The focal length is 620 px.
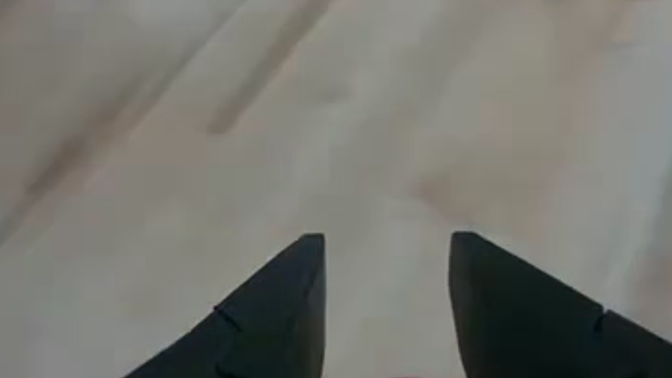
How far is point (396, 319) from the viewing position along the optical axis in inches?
9.12

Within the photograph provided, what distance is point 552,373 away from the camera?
0.231 feet

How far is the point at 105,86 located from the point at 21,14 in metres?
0.082

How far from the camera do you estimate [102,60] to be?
1.018ft

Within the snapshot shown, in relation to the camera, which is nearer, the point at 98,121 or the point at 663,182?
the point at 663,182

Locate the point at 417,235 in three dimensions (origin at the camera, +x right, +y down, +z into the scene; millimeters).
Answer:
(32, 18, 247)

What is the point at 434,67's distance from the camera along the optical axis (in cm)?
28.7

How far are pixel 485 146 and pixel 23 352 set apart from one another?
0.202 m

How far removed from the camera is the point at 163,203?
0.265m

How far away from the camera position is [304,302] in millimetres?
79

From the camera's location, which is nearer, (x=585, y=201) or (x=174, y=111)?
(x=585, y=201)

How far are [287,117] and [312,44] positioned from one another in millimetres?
45

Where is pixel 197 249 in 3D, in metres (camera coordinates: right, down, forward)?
(-0.056, 0.024, 0.253)

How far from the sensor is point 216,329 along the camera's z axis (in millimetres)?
71

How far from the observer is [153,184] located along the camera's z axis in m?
0.271

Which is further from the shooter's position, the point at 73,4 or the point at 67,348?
the point at 73,4

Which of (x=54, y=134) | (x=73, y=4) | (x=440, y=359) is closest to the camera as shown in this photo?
(x=440, y=359)

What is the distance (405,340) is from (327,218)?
58 millimetres

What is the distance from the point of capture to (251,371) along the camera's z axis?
62mm

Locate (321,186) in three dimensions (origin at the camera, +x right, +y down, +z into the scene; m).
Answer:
(-0.006, -0.002, 0.262)

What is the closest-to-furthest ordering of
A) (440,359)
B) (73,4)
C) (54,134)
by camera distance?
(440,359), (54,134), (73,4)

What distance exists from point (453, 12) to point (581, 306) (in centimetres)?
24.9
